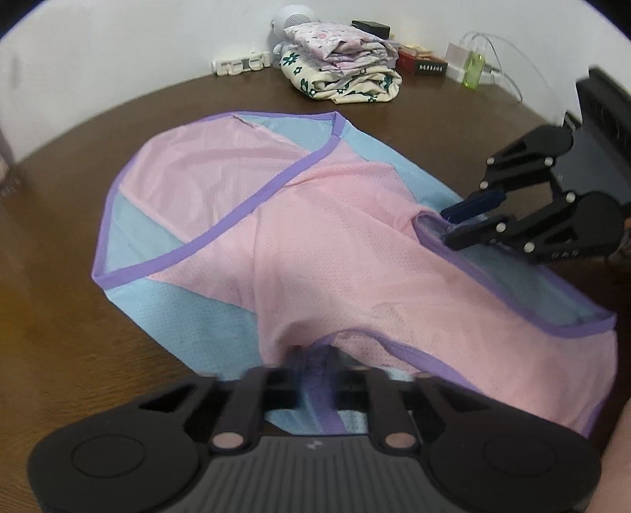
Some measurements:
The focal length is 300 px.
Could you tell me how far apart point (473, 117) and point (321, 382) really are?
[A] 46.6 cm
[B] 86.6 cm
A
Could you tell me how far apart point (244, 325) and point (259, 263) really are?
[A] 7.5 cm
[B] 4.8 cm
B
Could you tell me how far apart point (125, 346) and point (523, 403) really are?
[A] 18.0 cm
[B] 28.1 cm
B
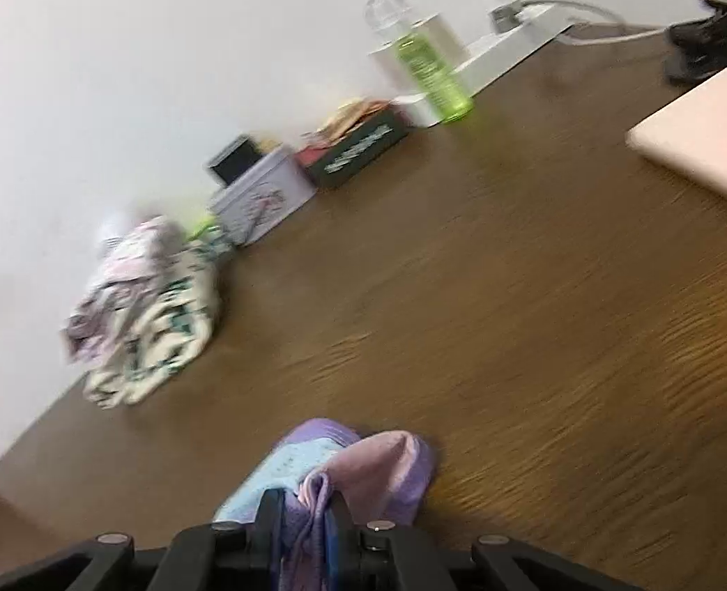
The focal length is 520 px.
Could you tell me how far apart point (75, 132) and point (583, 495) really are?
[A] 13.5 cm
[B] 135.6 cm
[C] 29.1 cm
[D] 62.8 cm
D
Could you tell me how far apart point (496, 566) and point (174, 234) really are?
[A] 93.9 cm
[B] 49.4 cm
B
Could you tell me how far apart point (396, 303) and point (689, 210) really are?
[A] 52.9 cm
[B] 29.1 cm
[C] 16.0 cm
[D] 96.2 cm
C
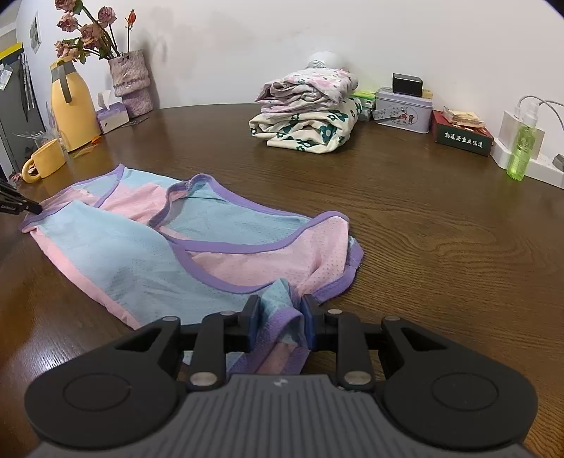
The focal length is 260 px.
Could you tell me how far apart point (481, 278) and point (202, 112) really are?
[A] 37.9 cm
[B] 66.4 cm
B
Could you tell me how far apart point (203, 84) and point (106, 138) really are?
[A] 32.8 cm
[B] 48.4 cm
A
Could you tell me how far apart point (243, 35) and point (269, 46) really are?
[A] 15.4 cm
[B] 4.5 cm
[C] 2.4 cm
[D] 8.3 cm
D
